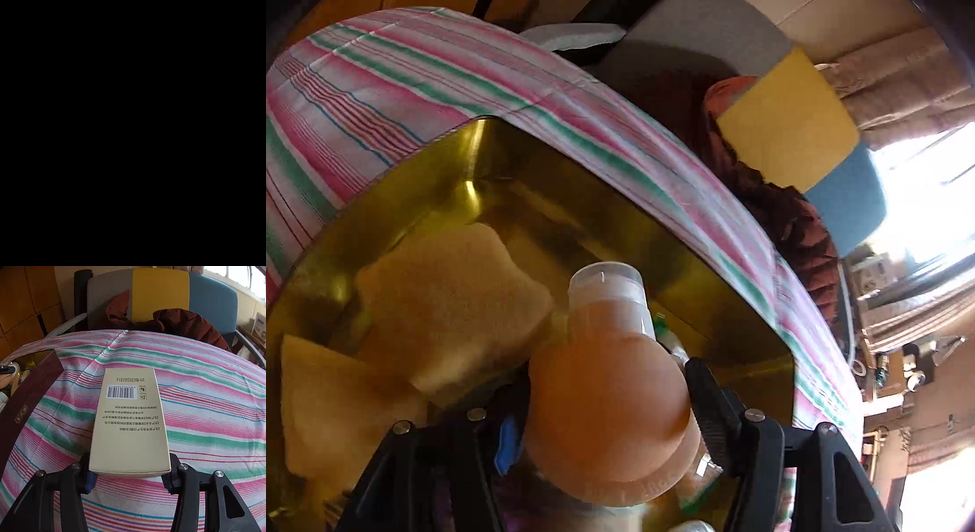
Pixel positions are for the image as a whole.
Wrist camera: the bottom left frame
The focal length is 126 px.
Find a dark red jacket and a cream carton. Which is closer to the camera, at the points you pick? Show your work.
Dark red jacket: pixel (187, 321), depth ≈ 37.3 cm
Cream carton: pixel (130, 421), depth ≈ 8.2 cm
Compare the depths: 8.2 < 37.3
Closer to the camera: cream carton
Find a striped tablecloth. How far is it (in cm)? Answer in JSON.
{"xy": [222, 413], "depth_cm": 15.6}
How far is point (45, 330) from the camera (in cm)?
83.5
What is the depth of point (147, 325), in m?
0.522
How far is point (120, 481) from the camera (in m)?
0.113
